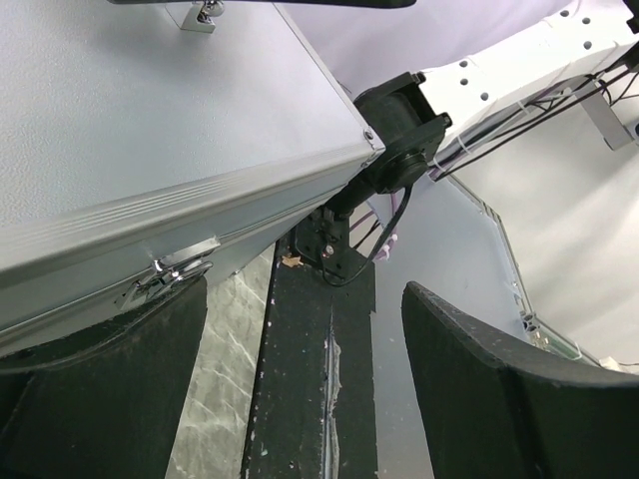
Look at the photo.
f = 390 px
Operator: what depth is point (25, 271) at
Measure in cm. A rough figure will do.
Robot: 8
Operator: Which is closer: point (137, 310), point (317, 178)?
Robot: point (137, 310)
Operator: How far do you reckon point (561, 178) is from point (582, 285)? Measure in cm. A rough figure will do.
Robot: 47
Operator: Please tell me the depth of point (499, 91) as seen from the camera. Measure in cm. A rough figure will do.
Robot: 34
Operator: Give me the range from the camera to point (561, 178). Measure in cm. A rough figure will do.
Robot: 89
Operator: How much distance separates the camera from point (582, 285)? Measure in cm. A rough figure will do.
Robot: 117
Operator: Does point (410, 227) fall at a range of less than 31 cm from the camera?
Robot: nope
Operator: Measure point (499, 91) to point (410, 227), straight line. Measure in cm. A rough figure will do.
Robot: 25
